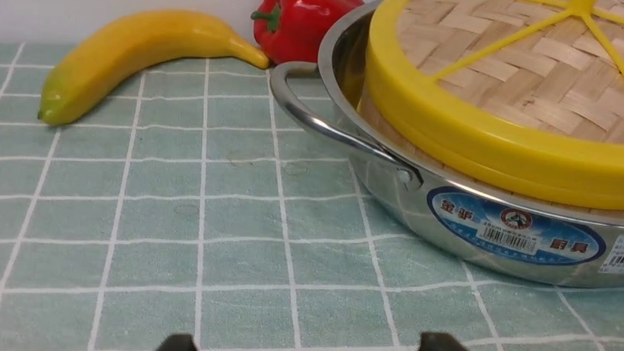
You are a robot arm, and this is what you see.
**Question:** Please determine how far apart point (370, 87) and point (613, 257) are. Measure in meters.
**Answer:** Roughly 0.139 m in a straight line.

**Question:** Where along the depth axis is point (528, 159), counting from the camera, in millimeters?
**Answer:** Looks like 285 mm.

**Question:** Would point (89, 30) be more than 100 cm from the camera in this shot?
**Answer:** no

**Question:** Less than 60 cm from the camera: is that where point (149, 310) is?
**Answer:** yes

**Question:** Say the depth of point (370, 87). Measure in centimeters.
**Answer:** About 35.0 cm.

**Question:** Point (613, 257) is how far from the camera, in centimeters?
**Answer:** Close to 29.0 cm.

